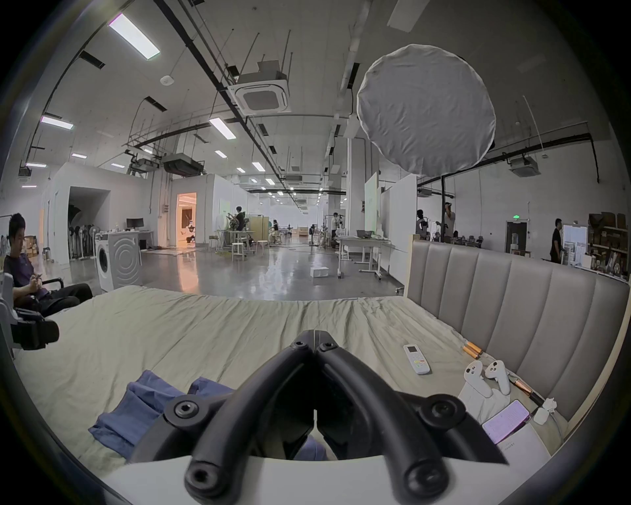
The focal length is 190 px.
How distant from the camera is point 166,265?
366.5 centimetres

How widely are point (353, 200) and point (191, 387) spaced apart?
6.10 m

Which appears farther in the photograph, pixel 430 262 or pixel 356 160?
pixel 356 160

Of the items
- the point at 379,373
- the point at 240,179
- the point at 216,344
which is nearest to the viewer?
the point at 379,373

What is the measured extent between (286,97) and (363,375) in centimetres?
381.2

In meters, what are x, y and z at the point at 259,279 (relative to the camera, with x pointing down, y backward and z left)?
(0.476, -3.158, 0.985)

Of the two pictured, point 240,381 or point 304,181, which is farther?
point 304,181

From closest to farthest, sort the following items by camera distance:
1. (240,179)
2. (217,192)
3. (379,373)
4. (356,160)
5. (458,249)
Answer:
(379,373) → (458,249) → (356,160) → (217,192) → (240,179)

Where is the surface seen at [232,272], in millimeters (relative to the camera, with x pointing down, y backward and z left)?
(400, -3558, 1703)

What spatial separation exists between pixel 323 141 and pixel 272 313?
7.45m

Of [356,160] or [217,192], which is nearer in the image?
[356,160]

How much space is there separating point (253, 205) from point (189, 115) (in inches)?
171.30

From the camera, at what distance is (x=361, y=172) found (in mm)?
5792

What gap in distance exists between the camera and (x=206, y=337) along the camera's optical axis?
0.56 meters

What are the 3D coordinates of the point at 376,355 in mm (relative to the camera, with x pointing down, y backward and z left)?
(328, -517, -192)

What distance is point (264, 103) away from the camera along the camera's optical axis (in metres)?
2.68

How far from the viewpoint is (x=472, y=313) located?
51.2 centimetres

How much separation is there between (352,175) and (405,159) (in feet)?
17.11

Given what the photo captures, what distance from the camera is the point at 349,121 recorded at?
3.62m

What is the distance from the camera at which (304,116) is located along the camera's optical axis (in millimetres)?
5419

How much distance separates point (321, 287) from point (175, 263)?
391.3 cm

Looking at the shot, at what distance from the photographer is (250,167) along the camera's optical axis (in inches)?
287.92

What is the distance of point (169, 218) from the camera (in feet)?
20.09
